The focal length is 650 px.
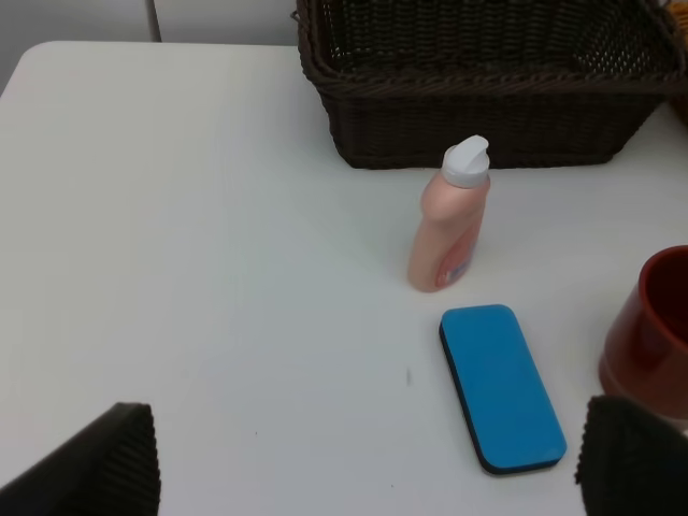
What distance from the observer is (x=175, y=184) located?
1.747 feet

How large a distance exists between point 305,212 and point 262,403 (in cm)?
17.2

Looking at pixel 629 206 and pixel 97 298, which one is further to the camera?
pixel 629 206

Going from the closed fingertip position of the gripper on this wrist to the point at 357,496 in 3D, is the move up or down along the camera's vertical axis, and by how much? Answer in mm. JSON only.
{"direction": "down", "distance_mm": 106}

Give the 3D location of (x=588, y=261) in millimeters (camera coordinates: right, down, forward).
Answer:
(186, 0, 512)

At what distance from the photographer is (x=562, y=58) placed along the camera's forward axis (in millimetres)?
670

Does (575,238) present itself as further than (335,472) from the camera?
Yes

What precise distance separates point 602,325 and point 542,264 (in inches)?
2.50

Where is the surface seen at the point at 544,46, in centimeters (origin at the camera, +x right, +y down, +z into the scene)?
(19.6, -21.8, 66.4)

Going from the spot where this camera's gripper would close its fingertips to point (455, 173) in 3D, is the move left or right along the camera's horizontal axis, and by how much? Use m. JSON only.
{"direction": "right", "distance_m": 0.060}

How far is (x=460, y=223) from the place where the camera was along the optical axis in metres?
0.417

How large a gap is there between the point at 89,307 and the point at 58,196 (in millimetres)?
116

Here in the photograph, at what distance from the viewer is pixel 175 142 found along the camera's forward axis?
567 mm

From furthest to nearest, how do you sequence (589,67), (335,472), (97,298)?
(589,67) → (97,298) → (335,472)

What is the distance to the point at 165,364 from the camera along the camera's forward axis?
1.395 ft

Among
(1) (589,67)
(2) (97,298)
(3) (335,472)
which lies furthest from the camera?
(1) (589,67)

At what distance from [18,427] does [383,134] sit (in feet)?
1.072

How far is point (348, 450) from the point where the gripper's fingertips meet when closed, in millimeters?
287

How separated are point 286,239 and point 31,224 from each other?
189mm

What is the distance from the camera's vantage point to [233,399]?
1.355 feet

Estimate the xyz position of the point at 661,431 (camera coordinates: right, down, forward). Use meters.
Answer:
(0.048, 0.026, 0.101)

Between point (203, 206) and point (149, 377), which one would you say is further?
point (203, 206)

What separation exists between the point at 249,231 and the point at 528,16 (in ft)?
1.181

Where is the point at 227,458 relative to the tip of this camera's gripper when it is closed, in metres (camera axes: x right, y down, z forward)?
(-0.076, 0.086, 0.266)

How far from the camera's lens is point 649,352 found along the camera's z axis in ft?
1.220

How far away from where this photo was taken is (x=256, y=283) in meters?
0.472

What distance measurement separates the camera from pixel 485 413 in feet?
1.328
